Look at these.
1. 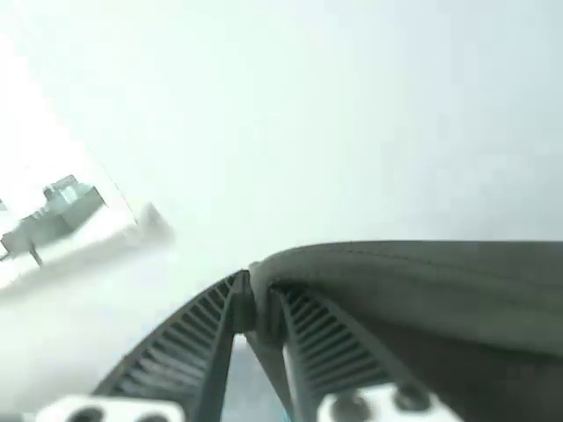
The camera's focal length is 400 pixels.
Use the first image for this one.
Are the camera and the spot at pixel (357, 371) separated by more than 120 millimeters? Nope.
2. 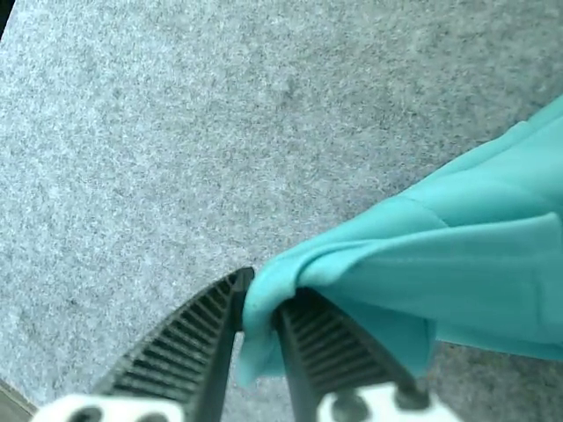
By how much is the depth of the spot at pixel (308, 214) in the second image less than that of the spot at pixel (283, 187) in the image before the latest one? 306 millimeters.
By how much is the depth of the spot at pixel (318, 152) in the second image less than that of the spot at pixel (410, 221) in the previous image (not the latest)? 294 millimeters.
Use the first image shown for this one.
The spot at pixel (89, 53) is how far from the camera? 502 millimeters.
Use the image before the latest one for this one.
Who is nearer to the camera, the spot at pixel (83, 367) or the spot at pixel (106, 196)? The spot at pixel (106, 196).
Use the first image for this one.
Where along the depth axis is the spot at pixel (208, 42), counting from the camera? 465 millimeters.
